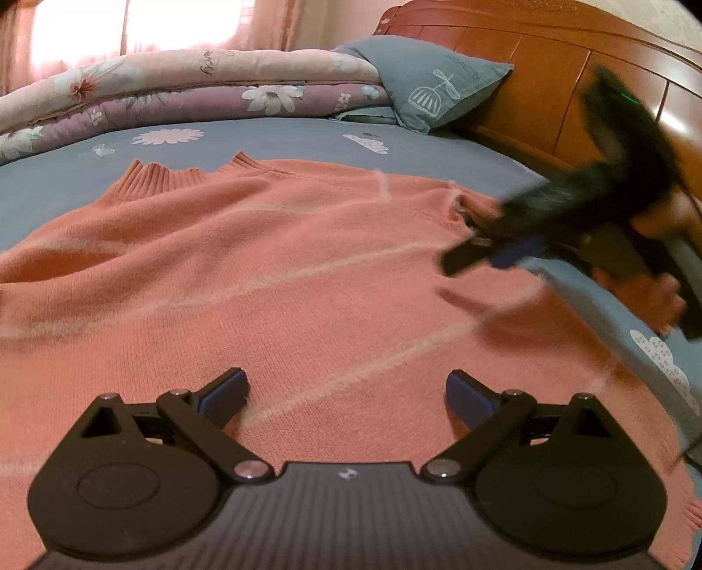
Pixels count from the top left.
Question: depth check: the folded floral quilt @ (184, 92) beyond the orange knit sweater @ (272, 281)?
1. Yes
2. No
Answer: 1. Yes

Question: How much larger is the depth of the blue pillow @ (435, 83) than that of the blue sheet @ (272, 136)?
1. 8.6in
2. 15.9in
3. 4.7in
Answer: 1. 8.6in

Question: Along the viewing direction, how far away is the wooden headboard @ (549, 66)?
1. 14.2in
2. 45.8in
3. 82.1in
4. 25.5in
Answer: 4. 25.5in

